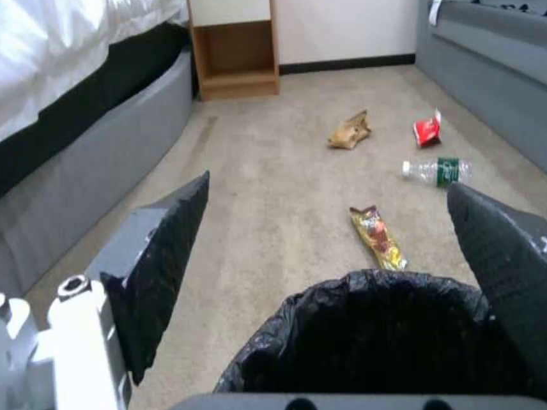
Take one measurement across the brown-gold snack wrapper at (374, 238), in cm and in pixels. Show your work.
Physical span ≈ 6.5 cm
Opposite edges: (365, 245), (388, 231)
Span in pixels = √((388 − 365)² + (245 − 231)²) = 27 px
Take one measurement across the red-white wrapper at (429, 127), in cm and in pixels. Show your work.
Physical span ≈ 9.4 cm
Opposite edges: (414, 132), (440, 125)
Span in pixels = √((440 − 414)² + (132 − 125)²) = 27 px
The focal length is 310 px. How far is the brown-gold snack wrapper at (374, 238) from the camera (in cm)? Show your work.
Distance = focal length × physical span ÷ span in pixels = 310 × 6.5 ÷ 27 = 74.6 cm
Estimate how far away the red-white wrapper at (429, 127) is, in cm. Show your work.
Distance = focal length × physical span ÷ span in pixels = 310 × 9.4 ÷ 27 = 107.9 cm
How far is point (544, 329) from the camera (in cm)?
8.2
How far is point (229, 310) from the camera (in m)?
0.600
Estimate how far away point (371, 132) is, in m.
1.180
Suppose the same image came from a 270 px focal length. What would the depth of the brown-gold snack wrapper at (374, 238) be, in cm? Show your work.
Distance = focal length × physical span ÷ span in pixels = 270 × 6.5 ÷ 27 = 65.0 cm
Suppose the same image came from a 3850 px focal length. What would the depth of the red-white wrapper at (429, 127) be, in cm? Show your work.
Distance = focal length × physical span ÷ span in pixels = 3850 × 9.4 ÷ 27 = 1340.4 cm
